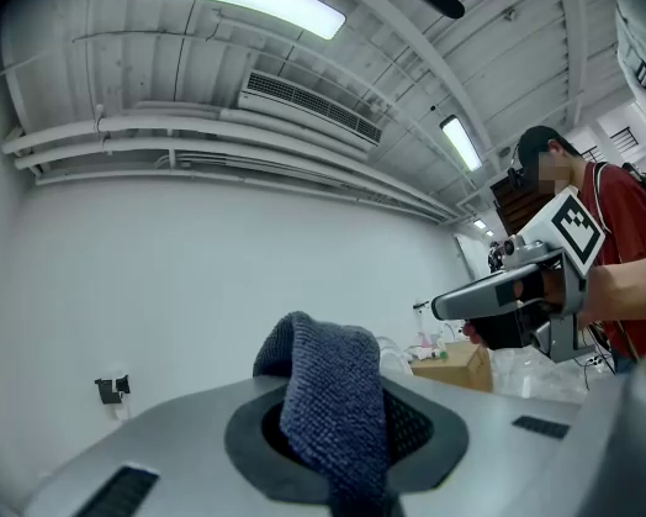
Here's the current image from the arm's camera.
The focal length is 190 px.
For the spot at pixel (319,174) versus the spot at pixel (282,112), the deeper object is the spot at pixel (319,174).
The distance from the camera to the spot at pixel (499,230) is 13.9 ft.
The Euclidean distance from the spot at pixel (319,174) to the spot at pixel (242,195) measures 2.6 ft.
The spot at pixel (258,201) lies at roughly 5.2 ft from the camera.
The distance from the camera to the spot at pixel (242,195) is 5.0 ft.
